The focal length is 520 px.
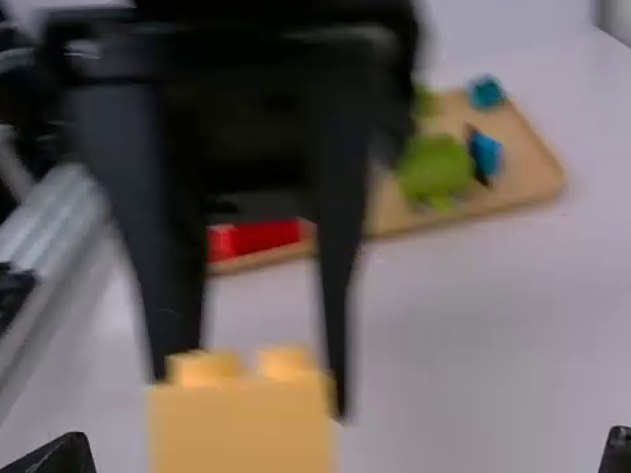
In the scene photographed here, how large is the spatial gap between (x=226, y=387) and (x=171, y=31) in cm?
8.3

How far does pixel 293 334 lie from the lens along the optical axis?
398 millimetres

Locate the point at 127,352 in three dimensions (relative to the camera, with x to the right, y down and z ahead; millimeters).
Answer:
(-157, 97, 439)

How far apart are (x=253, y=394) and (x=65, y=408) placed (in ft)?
1.214

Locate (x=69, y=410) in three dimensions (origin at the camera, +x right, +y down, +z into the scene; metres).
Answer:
(-0.190, 0.134, 0.401)

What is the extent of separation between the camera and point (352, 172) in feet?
0.389

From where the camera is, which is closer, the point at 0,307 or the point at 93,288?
the point at 0,307

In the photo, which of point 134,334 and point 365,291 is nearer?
point 365,291

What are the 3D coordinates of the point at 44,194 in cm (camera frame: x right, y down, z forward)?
(-35.2, -5.3, 69.8)

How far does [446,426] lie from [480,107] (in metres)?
0.420

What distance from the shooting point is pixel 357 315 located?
394mm

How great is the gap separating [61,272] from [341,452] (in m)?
0.374

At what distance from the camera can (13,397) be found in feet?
1.415

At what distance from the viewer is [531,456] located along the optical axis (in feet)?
0.874

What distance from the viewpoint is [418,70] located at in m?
0.147

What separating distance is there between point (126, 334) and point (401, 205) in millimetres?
275

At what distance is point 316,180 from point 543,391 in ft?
0.808

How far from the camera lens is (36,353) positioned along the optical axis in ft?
1.541

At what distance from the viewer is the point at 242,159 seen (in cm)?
15.0

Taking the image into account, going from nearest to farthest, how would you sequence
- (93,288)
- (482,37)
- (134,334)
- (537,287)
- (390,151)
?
1. (390,151)
2. (537,287)
3. (134,334)
4. (93,288)
5. (482,37)

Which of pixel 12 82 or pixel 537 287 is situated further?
pixel 12 82

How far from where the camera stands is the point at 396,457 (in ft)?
0.950

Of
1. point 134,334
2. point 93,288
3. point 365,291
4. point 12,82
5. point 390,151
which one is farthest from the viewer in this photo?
point 12,82
